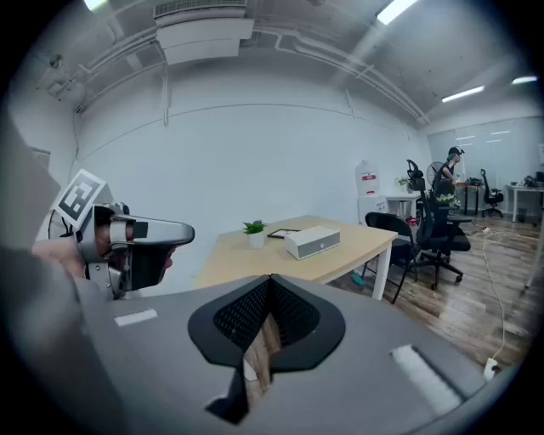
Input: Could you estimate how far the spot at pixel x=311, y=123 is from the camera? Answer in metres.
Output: About 1.42 metres.
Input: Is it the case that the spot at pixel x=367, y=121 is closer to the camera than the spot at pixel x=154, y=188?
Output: No.
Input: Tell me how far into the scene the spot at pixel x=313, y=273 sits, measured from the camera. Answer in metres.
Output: About 0.41 metres.
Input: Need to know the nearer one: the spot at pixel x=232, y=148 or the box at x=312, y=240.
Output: The box at x=312, y=240.
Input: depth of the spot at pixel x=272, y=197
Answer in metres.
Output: About 1.37 metres.
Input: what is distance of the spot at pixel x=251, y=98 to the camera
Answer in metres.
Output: About 1.20 metres.
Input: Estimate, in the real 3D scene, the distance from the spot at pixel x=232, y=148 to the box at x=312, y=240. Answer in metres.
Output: About 1.20 metres.
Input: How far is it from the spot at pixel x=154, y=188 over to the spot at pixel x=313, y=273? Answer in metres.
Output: About 1.58 metres.
